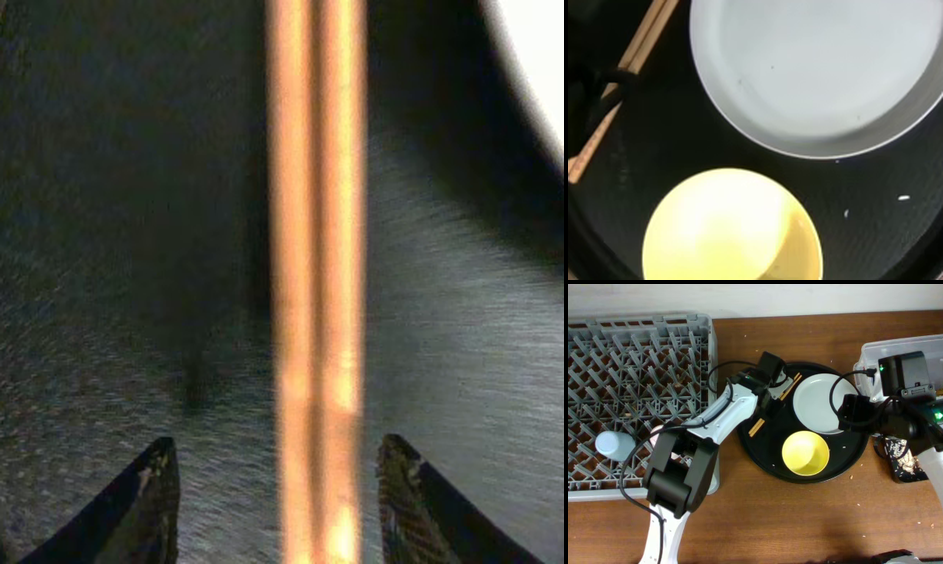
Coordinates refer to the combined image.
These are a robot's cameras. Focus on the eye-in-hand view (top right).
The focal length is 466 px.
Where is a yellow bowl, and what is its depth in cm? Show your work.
Pixel: (733, 262)
Endpoints: (642, 263), (822, 263)
Apparent size = 822 - 642 = 180 px
Real size ≈ 11.6 cm
Distance from the camera = focal length * real size / apparent size = 466 * 11.6 / 180 = 30.0 cm
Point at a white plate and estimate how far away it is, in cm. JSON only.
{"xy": [829, 27], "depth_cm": 31.9}
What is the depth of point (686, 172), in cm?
34.8
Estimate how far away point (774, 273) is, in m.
0.319
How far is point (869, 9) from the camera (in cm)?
31.2
